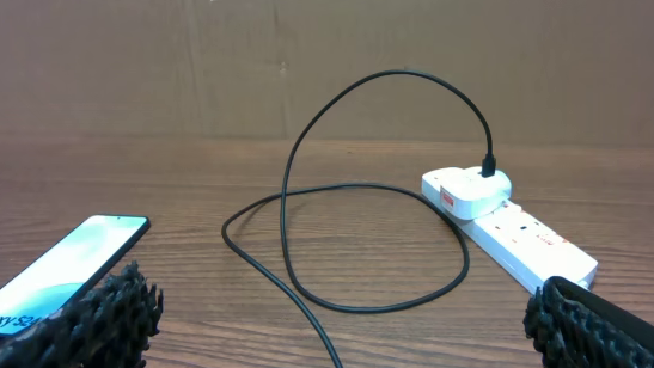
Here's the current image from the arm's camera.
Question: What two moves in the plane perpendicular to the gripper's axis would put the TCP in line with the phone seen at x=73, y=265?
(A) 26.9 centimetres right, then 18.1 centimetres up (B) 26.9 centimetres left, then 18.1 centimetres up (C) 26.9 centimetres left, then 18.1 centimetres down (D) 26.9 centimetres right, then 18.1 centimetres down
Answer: C

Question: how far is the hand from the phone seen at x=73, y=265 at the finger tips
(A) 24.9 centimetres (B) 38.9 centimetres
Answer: B

